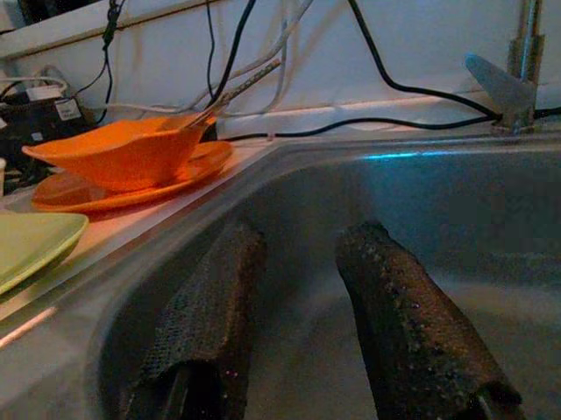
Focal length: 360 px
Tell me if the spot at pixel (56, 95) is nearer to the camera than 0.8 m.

Yes

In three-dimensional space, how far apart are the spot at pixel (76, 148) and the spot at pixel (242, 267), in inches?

Straight line: 15.2 in.

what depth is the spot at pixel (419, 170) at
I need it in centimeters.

I'd say 34.6 cm.

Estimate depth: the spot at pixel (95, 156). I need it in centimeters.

Estimated at 29.0 cm.

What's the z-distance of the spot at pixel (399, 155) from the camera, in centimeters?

Maybe 35.1 cm.

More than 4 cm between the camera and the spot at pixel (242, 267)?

Yes

